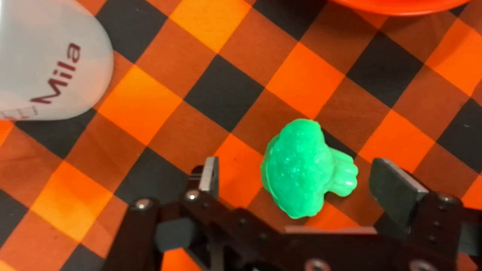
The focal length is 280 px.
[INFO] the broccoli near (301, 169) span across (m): 0.049
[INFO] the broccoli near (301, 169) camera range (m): 0.157
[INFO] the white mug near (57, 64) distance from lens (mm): 135
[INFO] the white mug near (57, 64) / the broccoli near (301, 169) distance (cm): 13.7
